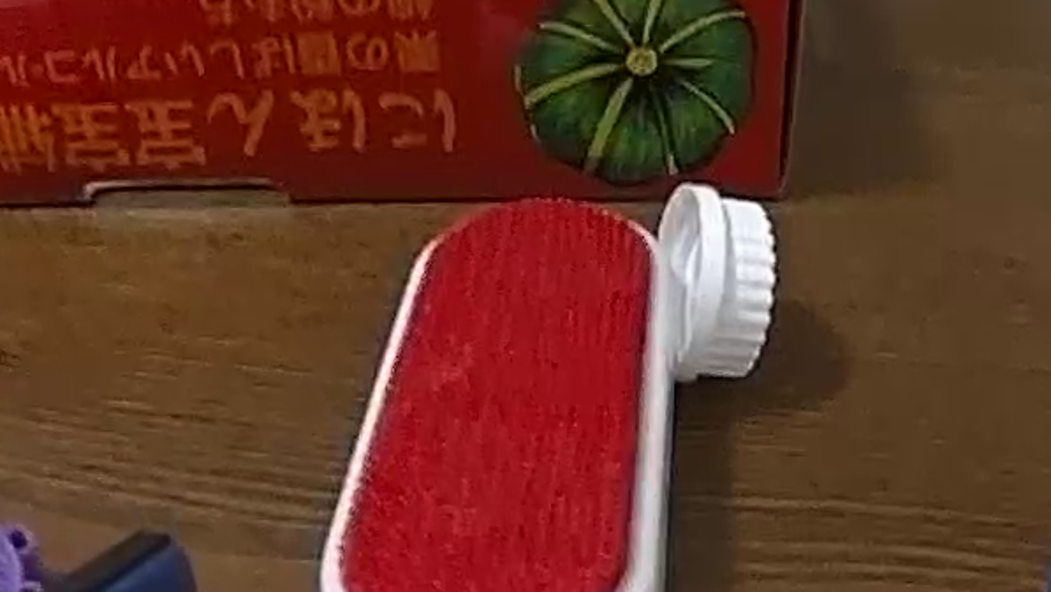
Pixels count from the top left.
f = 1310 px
Horizontal move in the image needed to bring the smaller white cap seen at (720, 282) to the box seen at (271, 97): left.
Toward the box seen at (271, 97), the smaller white cap seen at (720, 282) must move in the image in this vertical direction: up.
